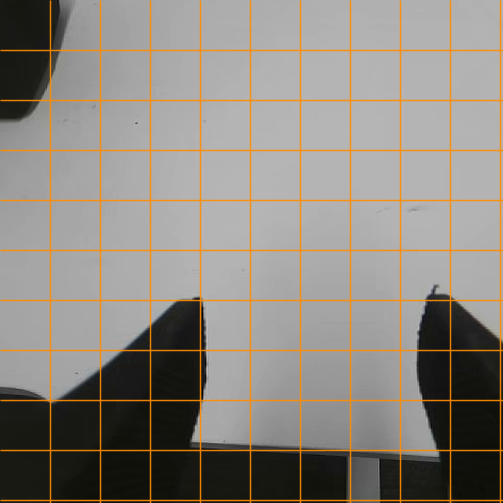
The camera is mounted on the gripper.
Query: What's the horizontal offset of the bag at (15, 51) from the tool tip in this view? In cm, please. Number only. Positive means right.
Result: -22.0
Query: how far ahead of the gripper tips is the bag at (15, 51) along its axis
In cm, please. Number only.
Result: 31.9
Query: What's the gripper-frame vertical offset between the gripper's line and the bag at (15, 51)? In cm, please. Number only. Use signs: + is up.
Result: +3.6
